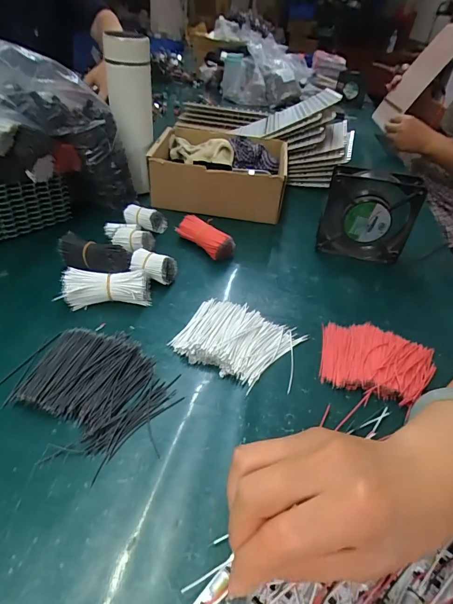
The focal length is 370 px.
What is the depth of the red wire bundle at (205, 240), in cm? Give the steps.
Edges: (181, 220), (232, 256)
True size ≈ 8.8 cm
Size in pixels = sqrt((232 - 181)^2 + (256 - 220)^2) = 62 px
Depth = focal length * true size / size in pixels = 370 * 8.8 / 62 = 52.5 cm
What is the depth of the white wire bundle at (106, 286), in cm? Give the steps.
Edges: (61, 288), (150, 292)
True size ≈ 10.0 cm
Size in pixels = sqrt((150 - 61)^2 + (292 - 288)^2) = 89 px
Depth = focal length * true size / size in pixels = 370 * 10.0 / 89 = 41.6 cm
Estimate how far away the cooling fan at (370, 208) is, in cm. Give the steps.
Edges: (325, 205), (415, 222)
True size ≈ 13.0 cm
Size in pixels = sqrt((415 - 325)^2 + (222 - 205)^2) = 92 px
Depth = focal length * true size / size in pixels = 370 * 13.0 / 92 = 52.3 cm
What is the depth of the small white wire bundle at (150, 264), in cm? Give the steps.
Edges: (130, 260), (176, 273)
True size ≈ 5.9 cm
Size in pixels = sqrt((176 - 130)^2 + (273 - 260)^2) = 48 px
Depth = focal length * true size / size in pixels = 370 * 5.9 / 48 = 45.5 cm
